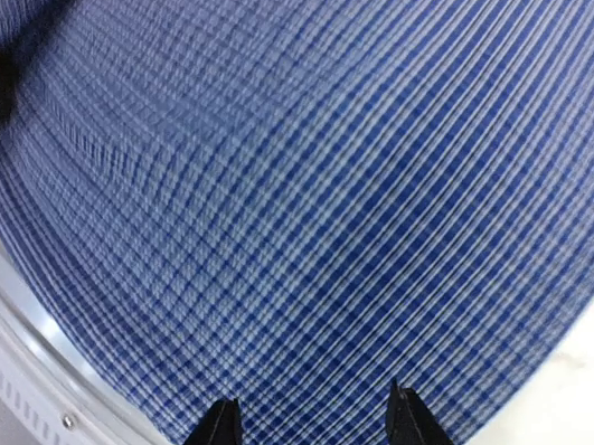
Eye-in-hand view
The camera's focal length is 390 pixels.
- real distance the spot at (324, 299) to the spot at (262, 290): 2.6 centimeters
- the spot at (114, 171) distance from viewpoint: 17.4 centimeters
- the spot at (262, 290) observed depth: 15.6 centimeters
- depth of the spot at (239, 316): 15.8 centimeters
